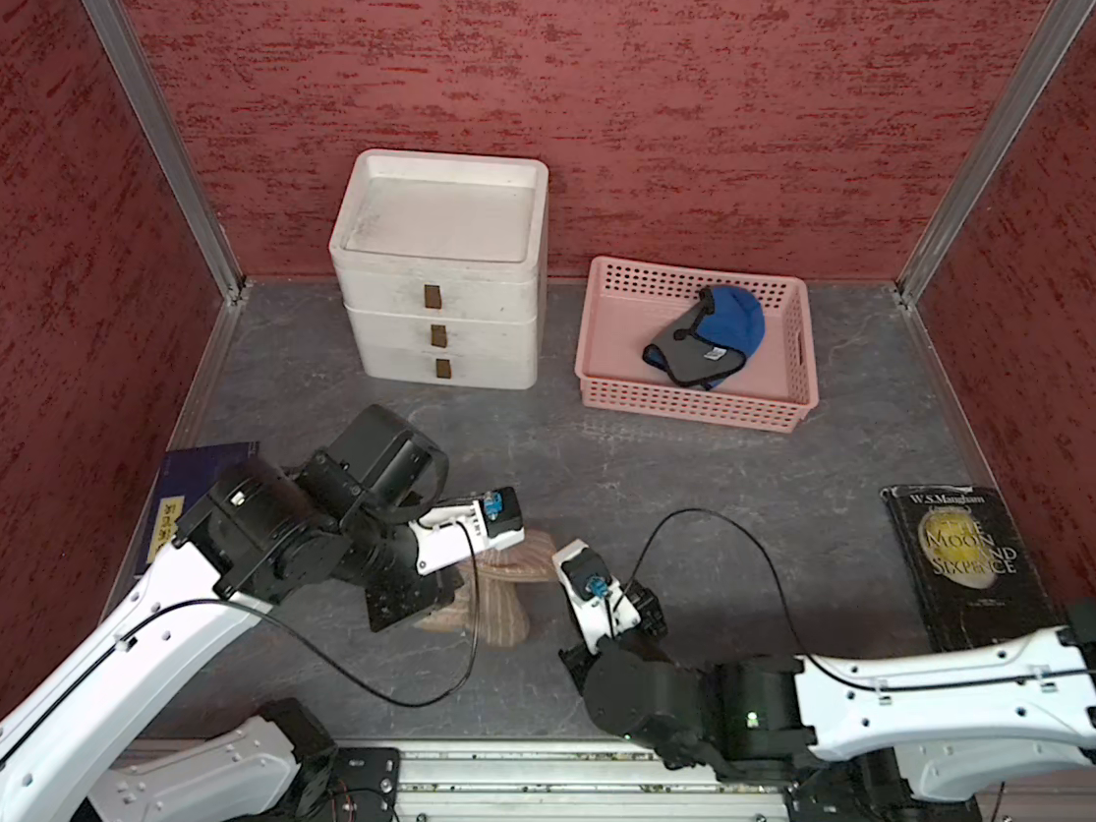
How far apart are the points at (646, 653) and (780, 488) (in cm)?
46.0
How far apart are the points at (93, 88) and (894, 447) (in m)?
1.182
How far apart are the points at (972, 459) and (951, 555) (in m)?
0.223
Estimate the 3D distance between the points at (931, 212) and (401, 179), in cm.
84.8
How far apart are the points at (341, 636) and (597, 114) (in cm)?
76.9
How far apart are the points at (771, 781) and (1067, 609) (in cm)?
23.3
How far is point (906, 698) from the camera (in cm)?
48.2
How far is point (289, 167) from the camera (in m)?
1.095
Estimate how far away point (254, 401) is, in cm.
108.1
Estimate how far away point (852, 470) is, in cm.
100.8
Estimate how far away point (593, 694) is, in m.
0.532
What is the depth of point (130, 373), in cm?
98.4
